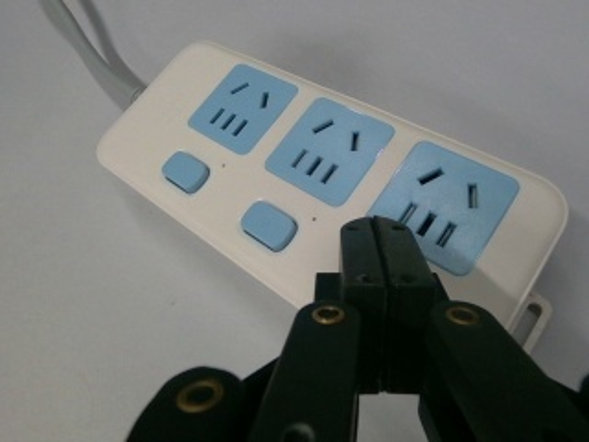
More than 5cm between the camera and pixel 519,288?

yes

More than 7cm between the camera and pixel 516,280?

yes

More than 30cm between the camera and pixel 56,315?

no

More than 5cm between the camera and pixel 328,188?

yes

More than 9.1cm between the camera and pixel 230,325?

yes

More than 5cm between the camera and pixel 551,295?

yes

